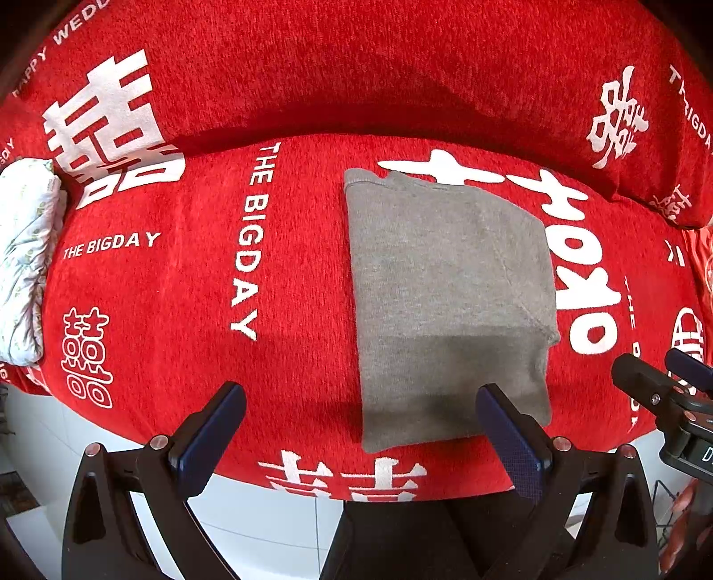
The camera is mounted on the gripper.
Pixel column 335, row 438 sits twenty-six centimetres from the camera.
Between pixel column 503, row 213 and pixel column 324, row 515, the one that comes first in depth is pixel column 503, row 213.
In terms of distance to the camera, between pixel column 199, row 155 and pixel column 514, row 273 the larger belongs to pixel column 199, row 155.
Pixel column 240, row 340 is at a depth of twenty-eight centimetres.
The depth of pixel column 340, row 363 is twenty-seven centimetres.
